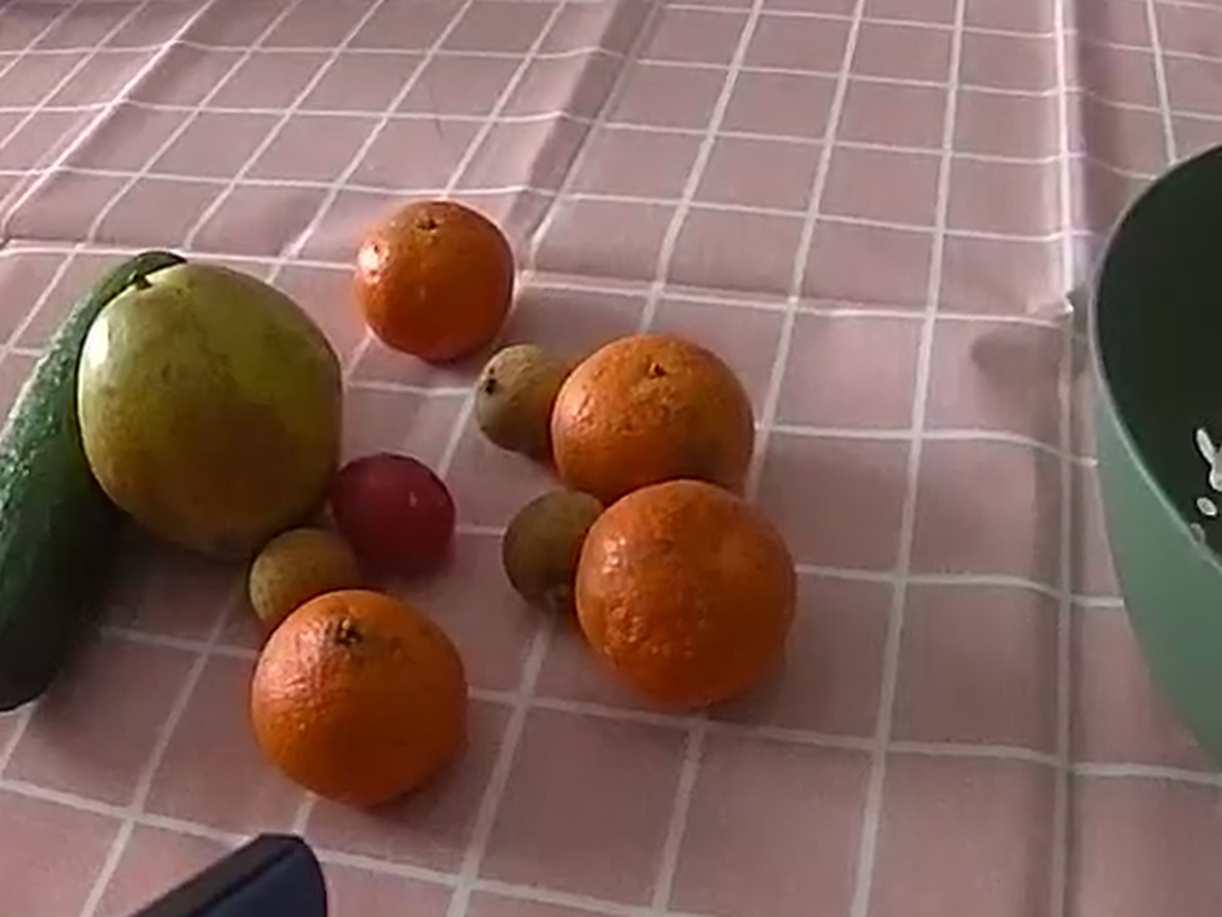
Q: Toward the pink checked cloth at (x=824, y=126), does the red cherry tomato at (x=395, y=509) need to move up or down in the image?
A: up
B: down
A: A
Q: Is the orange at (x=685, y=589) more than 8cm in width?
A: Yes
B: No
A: B
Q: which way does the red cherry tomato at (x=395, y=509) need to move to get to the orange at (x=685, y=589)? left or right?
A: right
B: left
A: A
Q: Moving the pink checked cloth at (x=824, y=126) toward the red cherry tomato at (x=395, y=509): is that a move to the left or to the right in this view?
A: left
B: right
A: A
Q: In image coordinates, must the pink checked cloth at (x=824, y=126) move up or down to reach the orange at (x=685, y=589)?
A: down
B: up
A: A
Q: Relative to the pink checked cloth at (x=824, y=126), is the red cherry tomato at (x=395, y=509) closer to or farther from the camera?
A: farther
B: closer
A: B
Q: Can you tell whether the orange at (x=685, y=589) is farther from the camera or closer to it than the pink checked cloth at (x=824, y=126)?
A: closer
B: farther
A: A
